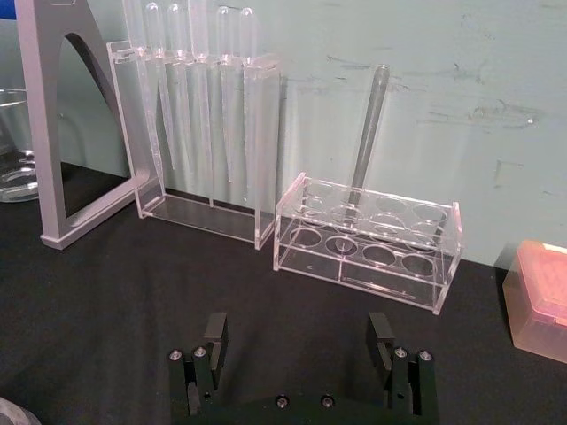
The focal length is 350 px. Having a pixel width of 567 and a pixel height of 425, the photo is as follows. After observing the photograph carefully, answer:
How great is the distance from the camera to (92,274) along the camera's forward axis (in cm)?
32.5

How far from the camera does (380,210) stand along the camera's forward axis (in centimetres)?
36.3

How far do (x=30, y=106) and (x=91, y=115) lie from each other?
15.8 centimetres

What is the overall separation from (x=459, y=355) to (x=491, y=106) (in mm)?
207

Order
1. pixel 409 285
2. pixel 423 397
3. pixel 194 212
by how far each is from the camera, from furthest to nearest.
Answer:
pixel 194 212 > pixel 409 285 > pixel 423 397

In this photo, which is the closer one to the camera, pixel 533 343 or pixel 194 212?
pixel 533 343

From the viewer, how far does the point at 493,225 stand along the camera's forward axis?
34.3cm

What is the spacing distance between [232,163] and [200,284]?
153 millimetres

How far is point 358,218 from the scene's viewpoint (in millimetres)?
371

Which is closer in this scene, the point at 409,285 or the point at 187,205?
the point at 409,285

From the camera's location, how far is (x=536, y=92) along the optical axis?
0.909 ft

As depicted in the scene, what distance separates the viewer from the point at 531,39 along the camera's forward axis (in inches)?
10.31

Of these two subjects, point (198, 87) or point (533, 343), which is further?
point (198, 87)

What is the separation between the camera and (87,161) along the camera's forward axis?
508 mm

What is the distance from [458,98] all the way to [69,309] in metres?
0.376

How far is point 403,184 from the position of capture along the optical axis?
35.5 cm

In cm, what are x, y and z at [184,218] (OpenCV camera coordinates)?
(-11.3, 0.6, 40.7)

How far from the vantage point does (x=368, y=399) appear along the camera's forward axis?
0.237 m

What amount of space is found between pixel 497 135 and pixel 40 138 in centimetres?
41.1

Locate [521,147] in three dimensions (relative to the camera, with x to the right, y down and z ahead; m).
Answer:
(0.209, -0.057, 0.300)

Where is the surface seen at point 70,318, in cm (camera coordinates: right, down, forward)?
(-17.2, 8.6, 28.2)

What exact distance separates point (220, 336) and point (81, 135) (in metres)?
0.453

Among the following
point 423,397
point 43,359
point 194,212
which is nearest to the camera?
point 423,397
